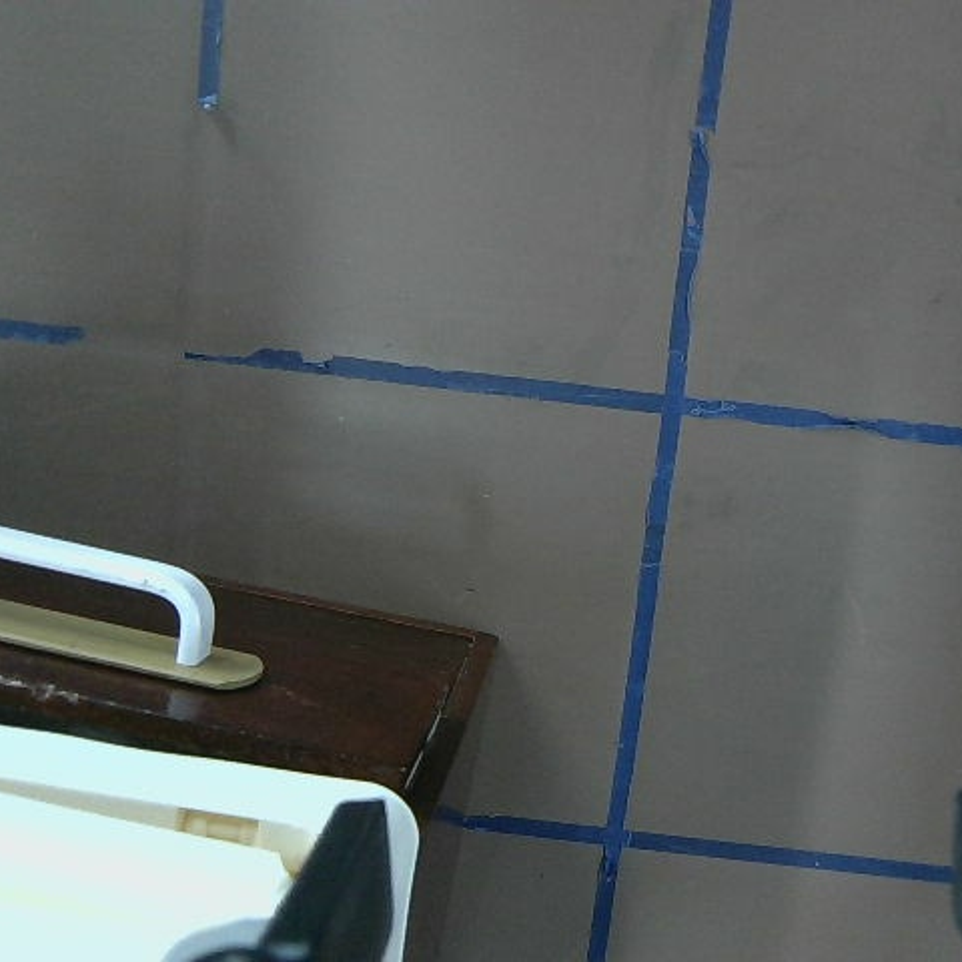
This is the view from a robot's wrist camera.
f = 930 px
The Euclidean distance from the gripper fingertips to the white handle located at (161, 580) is 232 mm.
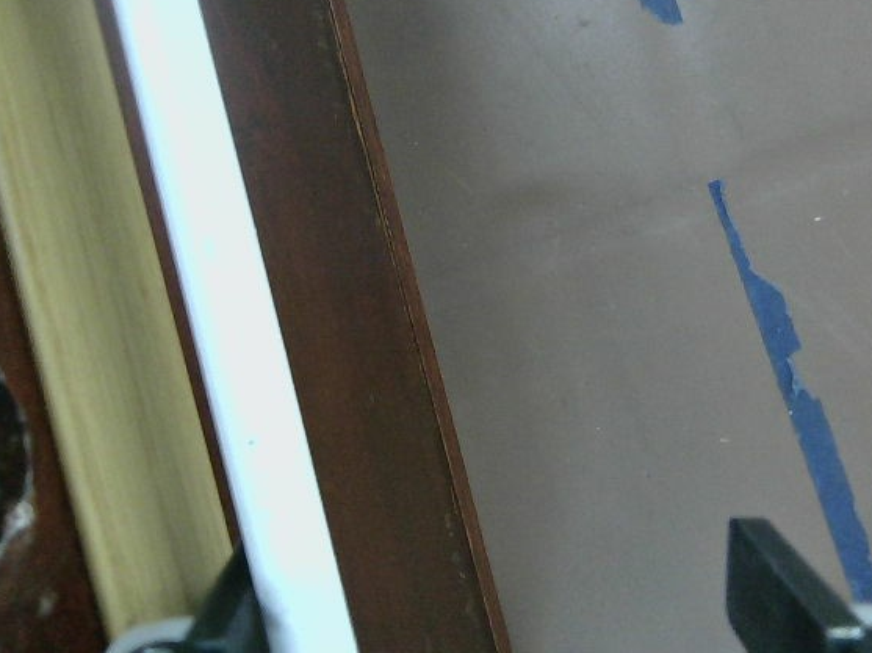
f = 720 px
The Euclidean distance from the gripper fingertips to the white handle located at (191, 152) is 106 mm.
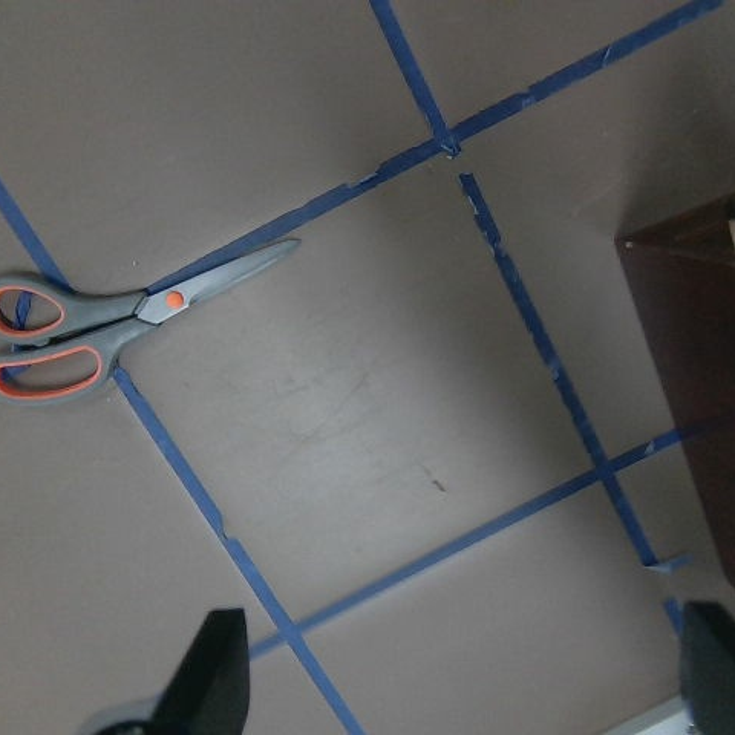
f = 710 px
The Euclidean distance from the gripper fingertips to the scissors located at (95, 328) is 297 mm.
